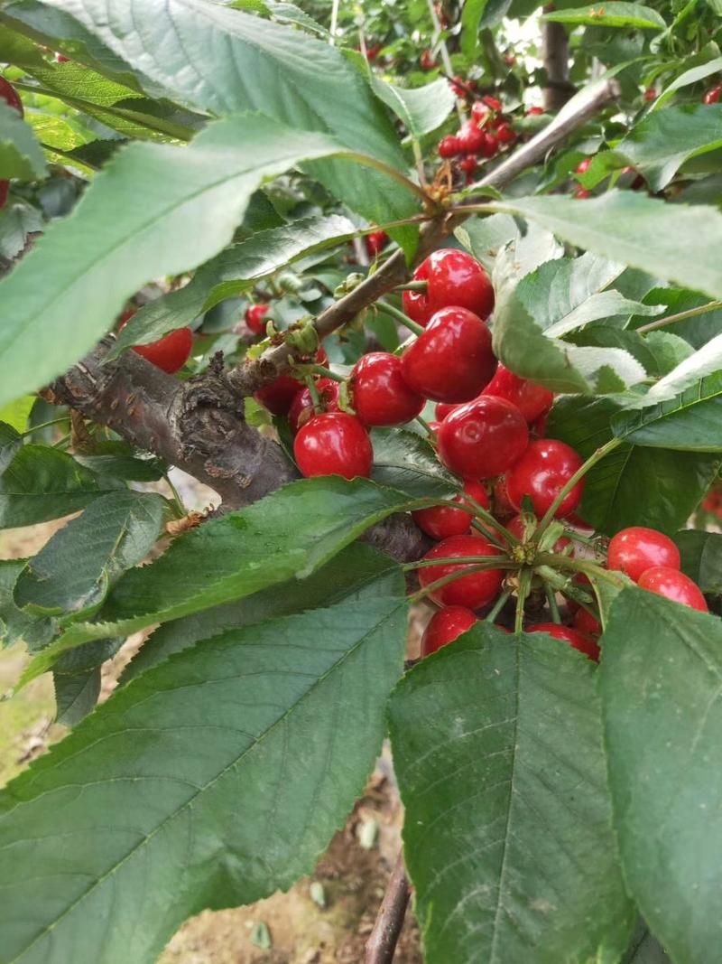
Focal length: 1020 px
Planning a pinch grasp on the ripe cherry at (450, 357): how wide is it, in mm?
21 mm.

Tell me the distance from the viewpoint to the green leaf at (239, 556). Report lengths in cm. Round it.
24 cm.

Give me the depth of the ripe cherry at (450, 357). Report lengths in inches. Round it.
10 in.

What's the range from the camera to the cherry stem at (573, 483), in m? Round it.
0.26 m.

